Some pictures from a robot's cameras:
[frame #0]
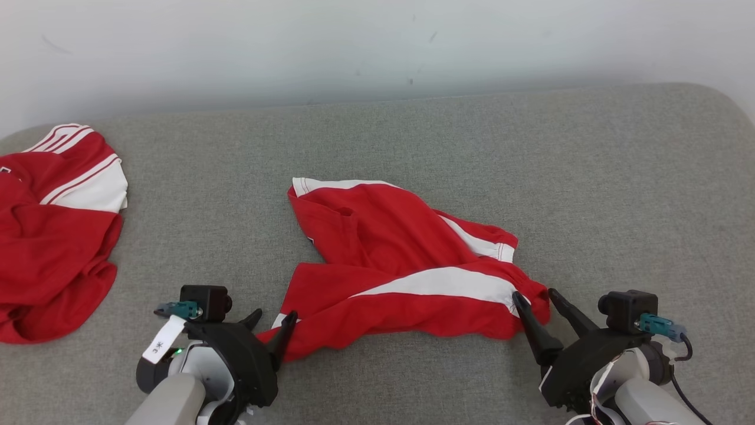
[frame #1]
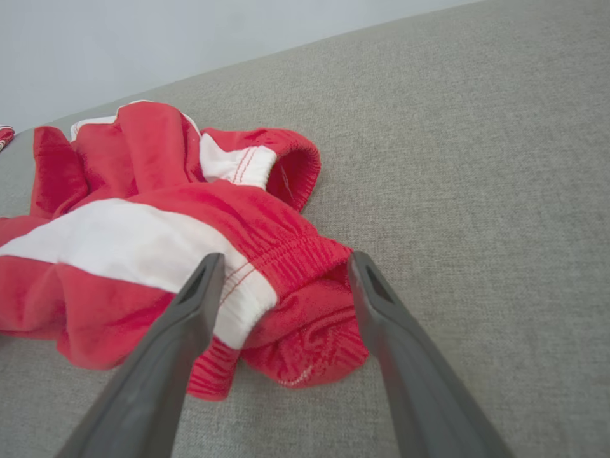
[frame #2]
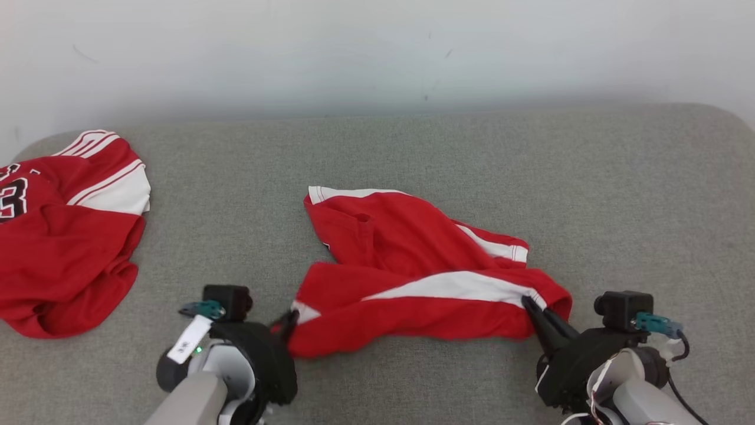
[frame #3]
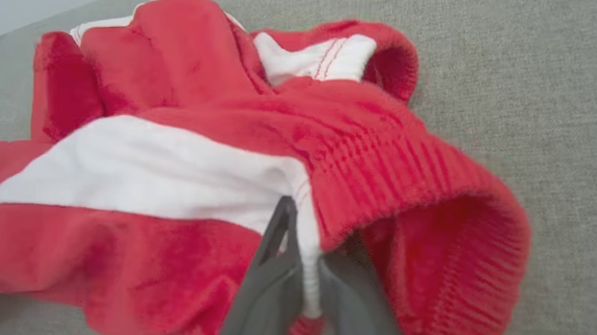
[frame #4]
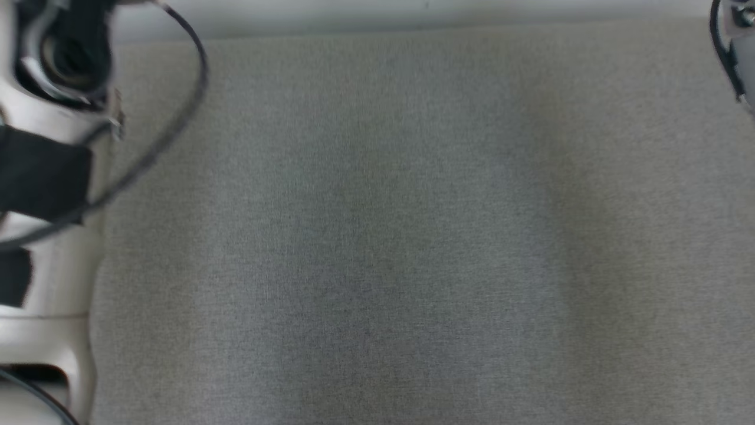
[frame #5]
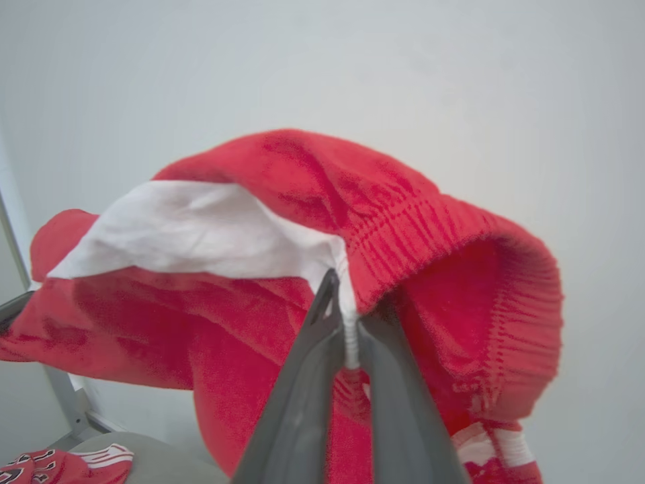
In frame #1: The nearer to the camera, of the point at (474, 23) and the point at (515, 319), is the point at (515, 319).
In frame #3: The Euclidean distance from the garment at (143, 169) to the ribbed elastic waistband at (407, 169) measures 84 mm.
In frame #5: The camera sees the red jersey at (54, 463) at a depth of 440 mm.
